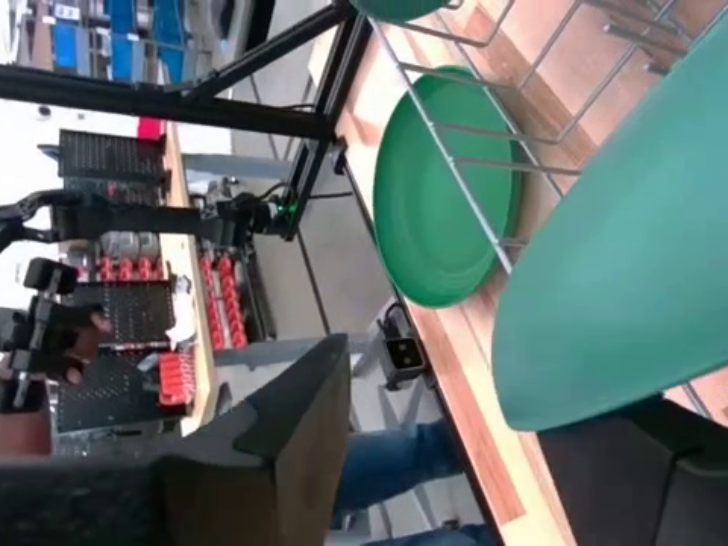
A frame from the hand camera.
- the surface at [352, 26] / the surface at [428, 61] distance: 0.226 meters
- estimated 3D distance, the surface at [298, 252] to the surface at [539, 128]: 3.109 meters
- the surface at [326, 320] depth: 3.020 meters
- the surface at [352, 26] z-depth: 0.758 meters
